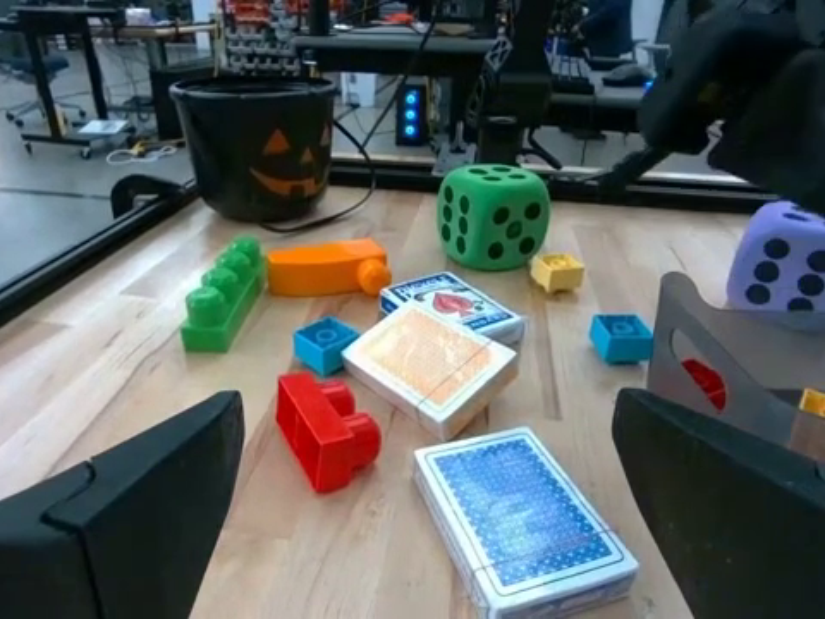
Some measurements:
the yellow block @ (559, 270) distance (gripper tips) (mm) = 395
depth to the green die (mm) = 487
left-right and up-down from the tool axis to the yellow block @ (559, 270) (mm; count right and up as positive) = (139, -72)
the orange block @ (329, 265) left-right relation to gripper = left
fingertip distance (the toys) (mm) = 210
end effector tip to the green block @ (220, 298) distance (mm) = 310
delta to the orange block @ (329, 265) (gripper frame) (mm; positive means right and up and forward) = (-56, -65, 352)
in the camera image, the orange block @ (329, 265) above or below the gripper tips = above
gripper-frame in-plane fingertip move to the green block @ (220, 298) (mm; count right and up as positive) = (-125, -68)
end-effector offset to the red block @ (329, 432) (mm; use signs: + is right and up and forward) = (-38, -97, 148)
